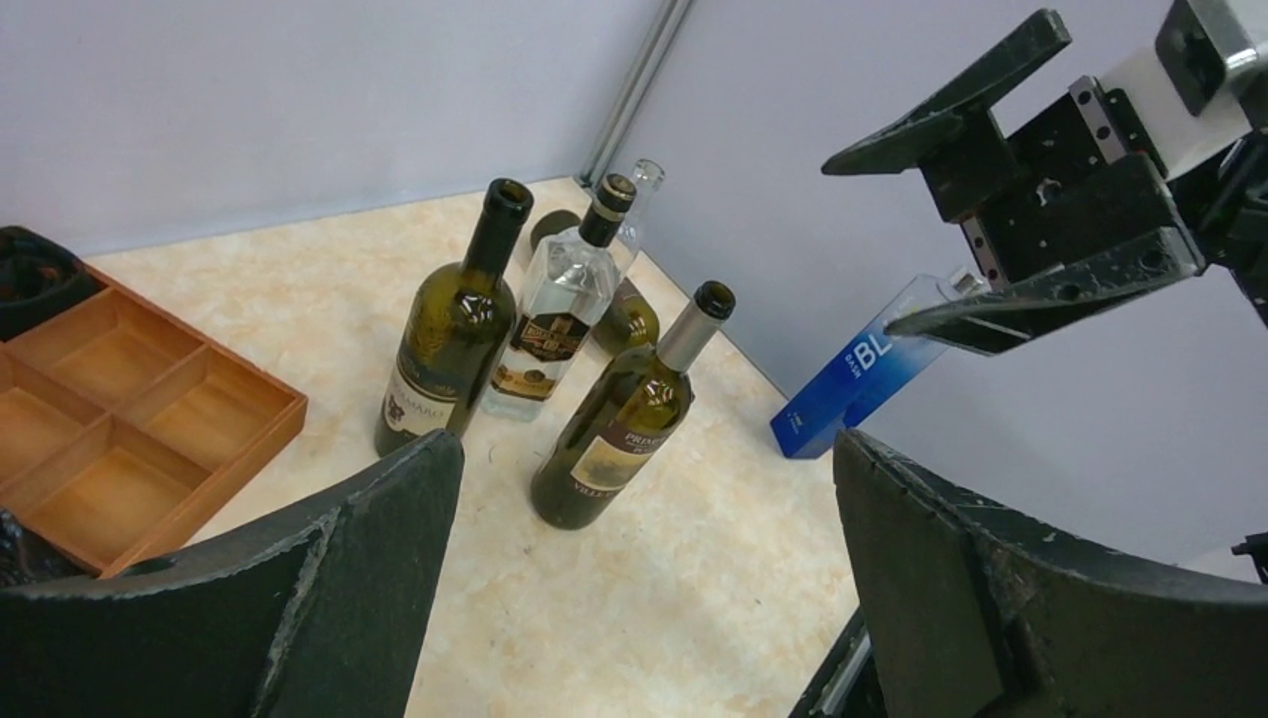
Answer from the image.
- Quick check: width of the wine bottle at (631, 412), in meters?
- 0.070 m
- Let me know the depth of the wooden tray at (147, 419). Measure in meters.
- 0.492 m
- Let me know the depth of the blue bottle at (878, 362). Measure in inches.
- 27.8 in
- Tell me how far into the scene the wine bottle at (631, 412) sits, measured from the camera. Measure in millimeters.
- 490 mm
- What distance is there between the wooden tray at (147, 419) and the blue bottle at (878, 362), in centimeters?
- 67.6 cm
